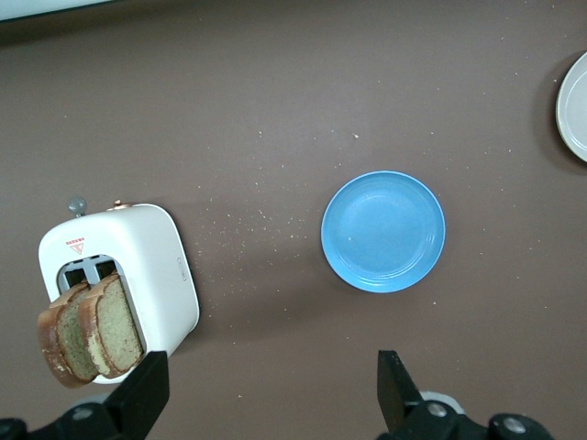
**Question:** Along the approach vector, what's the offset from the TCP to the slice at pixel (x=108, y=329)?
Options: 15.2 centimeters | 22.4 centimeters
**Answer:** 22.4 centimeters

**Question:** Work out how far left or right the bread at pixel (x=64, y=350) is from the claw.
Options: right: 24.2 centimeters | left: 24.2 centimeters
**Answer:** left: 24.2 centimeters

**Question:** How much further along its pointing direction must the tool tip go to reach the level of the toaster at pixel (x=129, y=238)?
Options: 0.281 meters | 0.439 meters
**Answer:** 0.281 meters

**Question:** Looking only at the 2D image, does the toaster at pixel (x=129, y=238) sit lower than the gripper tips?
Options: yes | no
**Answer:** no

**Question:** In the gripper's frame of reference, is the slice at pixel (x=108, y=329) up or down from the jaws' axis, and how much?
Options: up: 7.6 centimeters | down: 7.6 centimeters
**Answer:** down: 7.6 centimeters

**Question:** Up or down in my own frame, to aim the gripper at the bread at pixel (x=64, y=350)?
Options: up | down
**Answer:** down

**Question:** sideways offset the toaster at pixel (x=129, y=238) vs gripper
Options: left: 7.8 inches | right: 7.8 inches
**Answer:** left: 7.8 inches

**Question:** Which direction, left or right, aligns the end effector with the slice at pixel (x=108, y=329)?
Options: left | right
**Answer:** left

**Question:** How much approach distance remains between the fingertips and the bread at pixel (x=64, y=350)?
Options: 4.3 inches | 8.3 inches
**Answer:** 8.3 inches

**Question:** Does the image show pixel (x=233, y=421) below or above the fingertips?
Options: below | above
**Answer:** below

